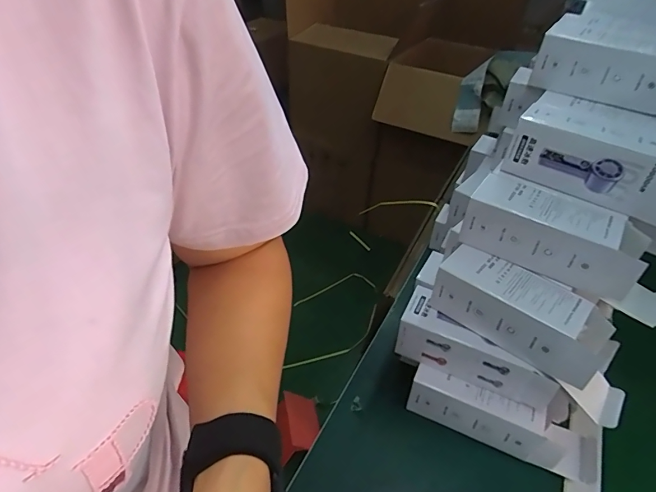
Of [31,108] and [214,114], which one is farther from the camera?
[214,114]

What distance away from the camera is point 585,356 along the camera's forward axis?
0.442 meters

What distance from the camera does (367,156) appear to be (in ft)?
6.379

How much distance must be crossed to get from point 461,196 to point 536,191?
0.446ft

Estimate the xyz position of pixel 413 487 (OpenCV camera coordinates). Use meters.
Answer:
(0.105, 0.297, 0.525)

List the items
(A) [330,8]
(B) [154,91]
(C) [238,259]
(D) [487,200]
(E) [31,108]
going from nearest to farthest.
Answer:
(E) [31,108]
(B) [154,91]
(C) [238,259]
(D) [487,200]
(A) [330,8]

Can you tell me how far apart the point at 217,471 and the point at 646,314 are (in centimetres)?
48.1

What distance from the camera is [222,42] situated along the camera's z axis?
7.74 inches

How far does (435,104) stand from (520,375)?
1187mm

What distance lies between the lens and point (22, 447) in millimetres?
137

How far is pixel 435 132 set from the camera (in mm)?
1483

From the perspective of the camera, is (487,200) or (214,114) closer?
(214,114)

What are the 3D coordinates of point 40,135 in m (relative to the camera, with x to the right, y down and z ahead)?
(-0.094, -0.036, 0.140)

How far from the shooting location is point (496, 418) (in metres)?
0.521

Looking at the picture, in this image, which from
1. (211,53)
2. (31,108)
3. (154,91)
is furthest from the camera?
(211,53)

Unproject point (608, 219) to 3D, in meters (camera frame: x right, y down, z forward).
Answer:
(0.318, -0.030, 0.479)

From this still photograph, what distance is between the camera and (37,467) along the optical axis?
0.141 metres

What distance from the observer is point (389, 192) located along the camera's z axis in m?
1.890

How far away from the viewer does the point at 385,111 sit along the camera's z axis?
1.609 metres

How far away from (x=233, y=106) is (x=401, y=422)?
51.1 cm

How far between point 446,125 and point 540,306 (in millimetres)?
1140

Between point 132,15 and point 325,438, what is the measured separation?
21.30 inches

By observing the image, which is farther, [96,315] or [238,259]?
[238,259]
